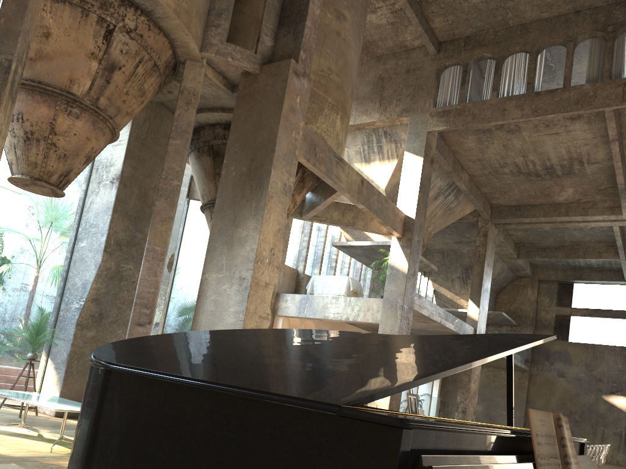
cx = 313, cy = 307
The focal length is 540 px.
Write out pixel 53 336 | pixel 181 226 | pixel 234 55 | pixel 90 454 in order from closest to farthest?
pixel 90 454
pixel 234 55
pixel 53 336
pixel 181 226

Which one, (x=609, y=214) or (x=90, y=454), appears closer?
(x=90, y=454)

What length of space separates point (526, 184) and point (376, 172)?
18.4 ft

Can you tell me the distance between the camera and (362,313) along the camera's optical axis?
15373 millimetres

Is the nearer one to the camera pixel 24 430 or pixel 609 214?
pixel 24 430

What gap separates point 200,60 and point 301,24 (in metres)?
1.81

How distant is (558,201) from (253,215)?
1513 centimetres

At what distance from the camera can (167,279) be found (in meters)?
13.8

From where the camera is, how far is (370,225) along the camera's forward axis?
14.6 meters

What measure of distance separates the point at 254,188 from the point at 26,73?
11.7 ft

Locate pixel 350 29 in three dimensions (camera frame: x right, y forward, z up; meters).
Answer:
(0.84, 12.01, 6.22)

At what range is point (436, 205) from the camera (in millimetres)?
19500

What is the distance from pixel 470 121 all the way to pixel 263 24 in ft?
23.9

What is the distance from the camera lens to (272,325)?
17.1m

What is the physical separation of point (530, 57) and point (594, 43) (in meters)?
1.49

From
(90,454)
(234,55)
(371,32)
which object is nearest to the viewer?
(90,454)

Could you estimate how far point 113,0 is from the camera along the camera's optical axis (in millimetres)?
7636

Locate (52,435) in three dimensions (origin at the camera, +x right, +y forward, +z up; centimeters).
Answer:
(-343, 706, -169)

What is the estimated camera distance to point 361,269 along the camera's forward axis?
849 inches

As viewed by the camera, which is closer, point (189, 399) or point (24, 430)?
point (189, 399)

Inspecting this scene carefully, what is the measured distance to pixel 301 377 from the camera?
1.08 metres

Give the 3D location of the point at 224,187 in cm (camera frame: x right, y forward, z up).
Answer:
(-148, 897, 199)

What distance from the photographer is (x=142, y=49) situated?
824 centimetres
